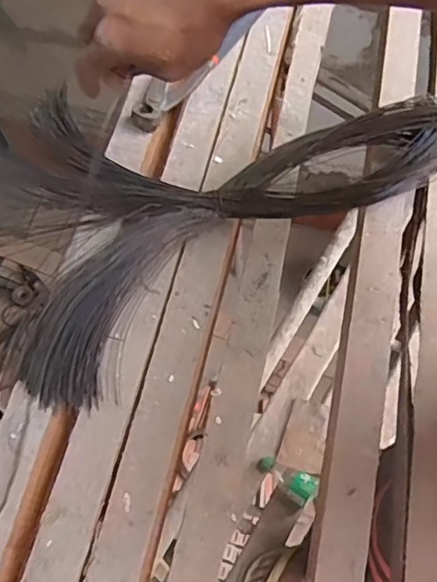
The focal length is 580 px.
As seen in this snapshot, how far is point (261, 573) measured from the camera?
1.145 meters

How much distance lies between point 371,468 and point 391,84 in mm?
374

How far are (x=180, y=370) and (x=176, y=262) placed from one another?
0.327ft

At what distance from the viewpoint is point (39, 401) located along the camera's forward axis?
1.522 ft

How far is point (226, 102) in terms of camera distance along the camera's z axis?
23.33 inches

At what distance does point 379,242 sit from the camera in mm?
499

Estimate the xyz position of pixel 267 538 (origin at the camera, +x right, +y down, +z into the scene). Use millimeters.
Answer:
(102, 518, 1196)

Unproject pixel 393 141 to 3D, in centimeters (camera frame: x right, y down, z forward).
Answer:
(15.4, -13.2, 50.4)

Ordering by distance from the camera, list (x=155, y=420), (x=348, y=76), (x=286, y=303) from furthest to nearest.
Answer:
1. (x=348, y=76)
2. (x=286, y=303)
3. (x=155, y=420)

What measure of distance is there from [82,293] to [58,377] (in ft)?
0.229

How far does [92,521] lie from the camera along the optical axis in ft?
1.435

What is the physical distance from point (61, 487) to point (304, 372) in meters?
0.941

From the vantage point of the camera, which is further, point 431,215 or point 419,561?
point 431,215

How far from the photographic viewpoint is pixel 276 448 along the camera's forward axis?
1.262m

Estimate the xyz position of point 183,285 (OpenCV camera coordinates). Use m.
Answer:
(-0.030, -0.004, 0.515)

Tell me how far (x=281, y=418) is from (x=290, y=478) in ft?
0.422

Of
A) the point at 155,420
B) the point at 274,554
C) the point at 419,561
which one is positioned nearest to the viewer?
the point at 419,561

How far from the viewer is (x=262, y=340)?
20.04 inches

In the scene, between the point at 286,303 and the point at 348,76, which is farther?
the point at 348,76

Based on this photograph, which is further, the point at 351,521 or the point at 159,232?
the point at 159,232

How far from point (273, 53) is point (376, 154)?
0.193 meters

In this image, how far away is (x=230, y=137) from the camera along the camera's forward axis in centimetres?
58.2

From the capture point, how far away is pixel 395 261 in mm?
494
